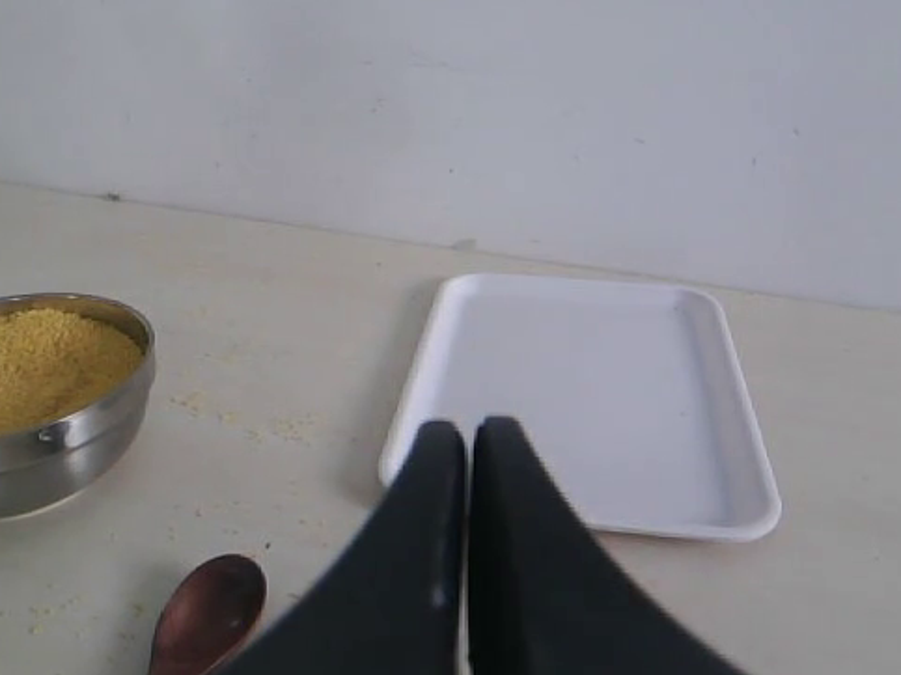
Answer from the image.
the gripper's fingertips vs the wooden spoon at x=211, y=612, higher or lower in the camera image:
higher
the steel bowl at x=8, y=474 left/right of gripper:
left
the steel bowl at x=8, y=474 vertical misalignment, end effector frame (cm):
16.1 down
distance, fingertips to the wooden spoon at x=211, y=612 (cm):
30.2
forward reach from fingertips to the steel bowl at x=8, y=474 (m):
0.238
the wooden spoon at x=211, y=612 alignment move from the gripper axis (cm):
10.5 to the left; 20.1 down
